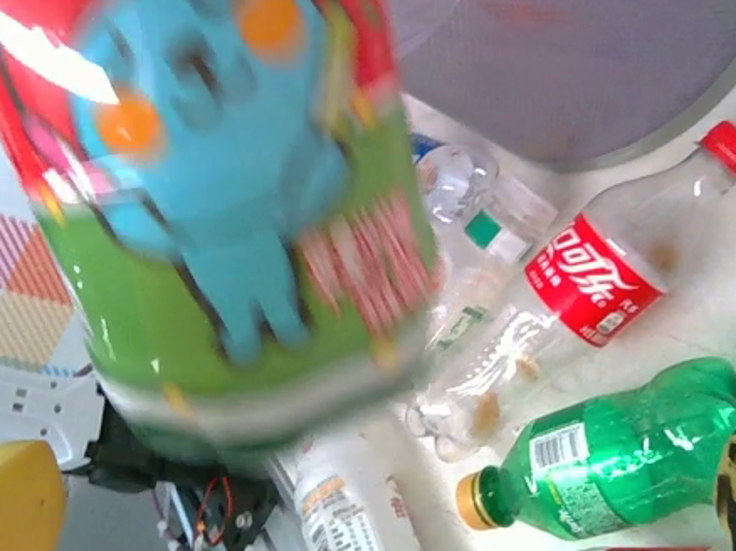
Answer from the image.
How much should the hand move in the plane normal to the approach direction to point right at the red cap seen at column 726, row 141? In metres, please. Right 0.170 meters, down 0.034 meters
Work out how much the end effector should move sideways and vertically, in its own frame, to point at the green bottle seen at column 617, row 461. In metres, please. Right 0.105 meters, down 0.152 meters
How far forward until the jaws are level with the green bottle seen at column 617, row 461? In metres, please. 0.149 meters
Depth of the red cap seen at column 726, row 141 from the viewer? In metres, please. 0.325 meters
